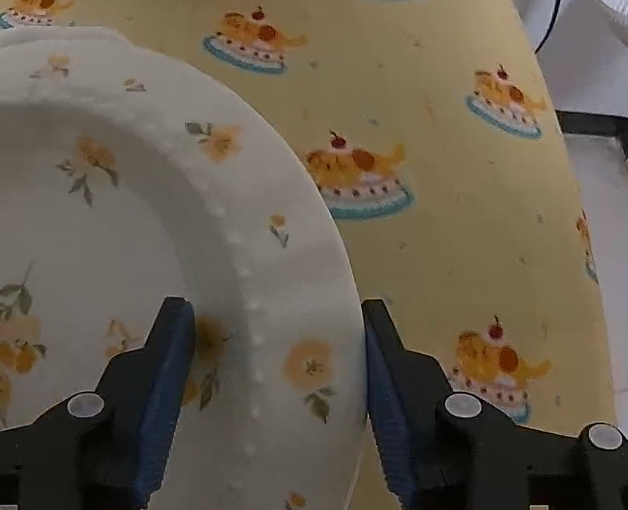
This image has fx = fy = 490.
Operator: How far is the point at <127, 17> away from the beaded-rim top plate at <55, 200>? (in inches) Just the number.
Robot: 4.3
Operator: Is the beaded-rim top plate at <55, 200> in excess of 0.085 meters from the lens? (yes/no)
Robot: Yes.
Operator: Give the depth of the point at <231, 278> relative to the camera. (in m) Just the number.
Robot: 0.117
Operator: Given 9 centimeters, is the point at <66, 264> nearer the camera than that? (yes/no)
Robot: No.
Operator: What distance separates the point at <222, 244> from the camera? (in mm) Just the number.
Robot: 118
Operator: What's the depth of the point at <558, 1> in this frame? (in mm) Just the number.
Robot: 455
